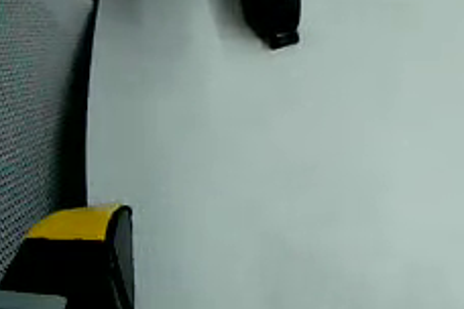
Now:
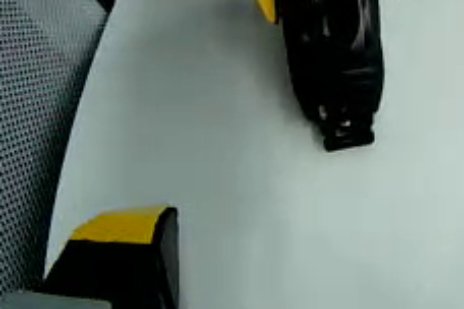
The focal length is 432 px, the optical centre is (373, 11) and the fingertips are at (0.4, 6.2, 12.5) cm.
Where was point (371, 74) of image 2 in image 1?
[293, 2]
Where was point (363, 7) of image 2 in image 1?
out of view
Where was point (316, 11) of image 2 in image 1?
out of view
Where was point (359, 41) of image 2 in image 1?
out of view
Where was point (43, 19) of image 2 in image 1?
[52, 5]
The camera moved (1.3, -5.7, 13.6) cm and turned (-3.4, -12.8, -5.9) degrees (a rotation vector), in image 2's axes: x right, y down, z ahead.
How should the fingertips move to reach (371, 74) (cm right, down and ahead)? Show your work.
In image 1: (293, 2)
Lens distortion: small
With the camera's turn undone = (293, 2) rotated by (3.4, 12.8, 5.9) degrees = (393, -27)
Shift in y = -27 − 74 = -101 px
Pixels from centre = -27 − 11 = -38 px
Depth = (focal length × move down − pixels from centre × move ahead) ÷ shift = (432 × (-5.7) − (-38) × 13.6) ÷ (-101) = (-2462.4 − (-516.8)) ÷ (-101) = -1945.6 ÷ (-101) = 19.3 cm
Right of the camera = (x − centre x) × depth ÷ focal length = (371 − 373) × 19.3 ÷ 432 = -0.1 cm
Down from the camera = (y − centre y) × depth ÷ focal length = (74 − 11) × 19.3 ÷ 432 = 2.8 cm
From the fingertips = (right, down, depth) − fingertips = (-0.1, 2.8, 19.3) − (0.4, 6.2, 12.5) = (-0.5, -3.4, 6.8) cm
Is that point where the fingertips would close? no
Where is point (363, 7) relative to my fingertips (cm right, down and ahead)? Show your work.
In image 1: out of view, so can't triangulate
Depth by eye ≈ 18.1 cm
Right of the camera = (x − centre x) × depth ÷ focal length = (363 − 373) × 18.1 ÷ 432 = -0.4 cm
Down from the camera = (y − centre y) × depth ÷ focal length = (7 − 11) × 18.1 ÷ 432 = -0.2 cm
From the fingertips = (right, down, depth) − fingertips = (-0.4, -0.2, 18.1) − (0.4, 6.2, 12.5) = (-0.8, -6.4, 5.6) cm
Is that point where the fingertips would close? no
